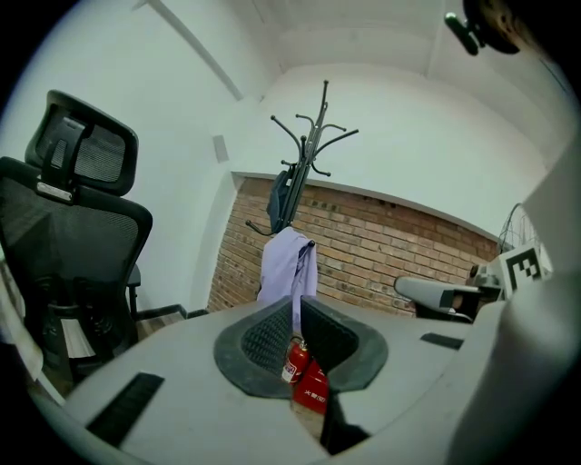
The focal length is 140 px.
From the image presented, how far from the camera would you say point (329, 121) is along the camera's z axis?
2.725ft

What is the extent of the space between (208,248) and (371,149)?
141.7 centimetres

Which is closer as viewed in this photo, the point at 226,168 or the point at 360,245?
the point at 360,245

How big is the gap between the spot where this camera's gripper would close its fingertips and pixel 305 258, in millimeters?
333

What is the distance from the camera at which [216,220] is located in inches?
42.37

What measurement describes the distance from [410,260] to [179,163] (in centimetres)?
166.0

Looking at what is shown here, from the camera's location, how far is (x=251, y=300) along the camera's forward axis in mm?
967

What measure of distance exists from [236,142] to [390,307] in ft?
5.539

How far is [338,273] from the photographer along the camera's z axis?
802mm

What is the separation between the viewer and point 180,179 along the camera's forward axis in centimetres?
79.8

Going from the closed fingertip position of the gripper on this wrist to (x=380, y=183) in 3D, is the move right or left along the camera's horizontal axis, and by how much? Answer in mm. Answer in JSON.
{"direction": "right", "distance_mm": 490}

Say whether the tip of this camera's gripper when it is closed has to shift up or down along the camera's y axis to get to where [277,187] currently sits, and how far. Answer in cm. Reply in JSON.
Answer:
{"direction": "up", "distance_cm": 22.4}

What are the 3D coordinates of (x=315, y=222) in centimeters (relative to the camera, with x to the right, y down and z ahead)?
(15.6, -6.1, 90.4)

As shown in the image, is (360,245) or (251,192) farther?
(251,192)

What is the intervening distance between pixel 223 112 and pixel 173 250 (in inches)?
48.08

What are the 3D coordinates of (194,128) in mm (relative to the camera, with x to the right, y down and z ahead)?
(-732, -774, 757)

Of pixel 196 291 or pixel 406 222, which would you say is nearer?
pixel 406 222

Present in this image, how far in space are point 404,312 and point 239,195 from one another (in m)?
1.524

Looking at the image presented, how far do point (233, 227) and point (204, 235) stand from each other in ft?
0.826

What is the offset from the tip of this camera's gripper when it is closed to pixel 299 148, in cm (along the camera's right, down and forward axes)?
(2.1, -39.3, 40.3)

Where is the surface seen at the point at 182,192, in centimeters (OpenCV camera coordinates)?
(-81.1, -28.2, 83.4)

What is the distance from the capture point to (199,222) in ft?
3.253

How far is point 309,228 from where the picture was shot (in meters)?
0.912

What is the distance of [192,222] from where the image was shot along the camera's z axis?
94.5 centimetres

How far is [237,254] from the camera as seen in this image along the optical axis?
1075 millimetres
